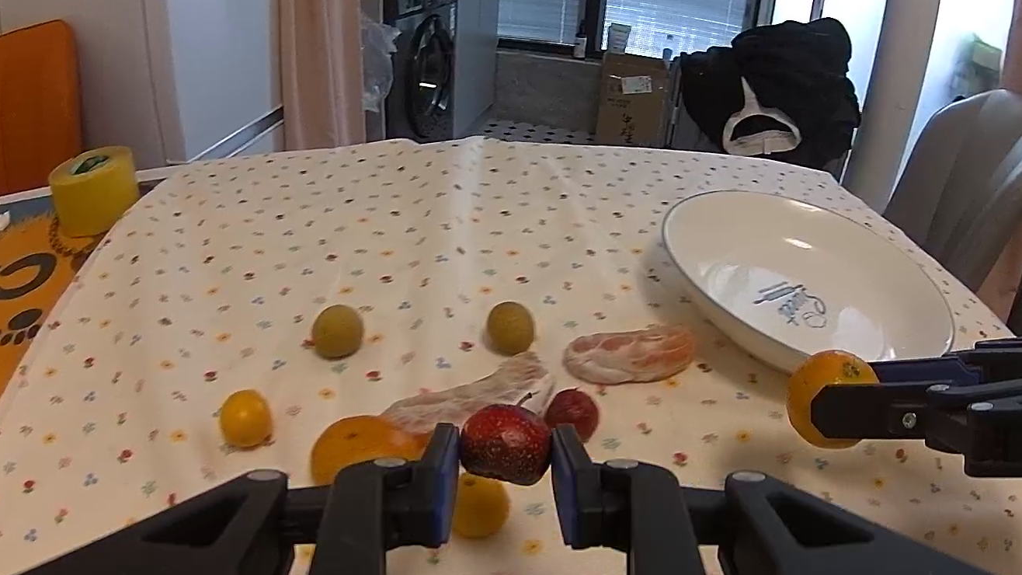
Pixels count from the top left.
Looking at the picture, what's the actual width of the pinker peeled segment located at [629, 355], in centimetres? Just the number.

2.7

I'm trying to tell which is farther from the camera, the desk located at [375, 249] or the red fruit located at [505, 444].

desk

Nearer to camera: the yellow tape roll located at [93, 188], or the small yellow fruit located at [245, 417]?

small yellow fruit

how long is the pinker peeled segment located at [629, 355]
(in centimetres) Just the number.

6.8

The pinker peeled segment located at [629, 355] is how far from the camera, in centimetres? Just the number.

27.7

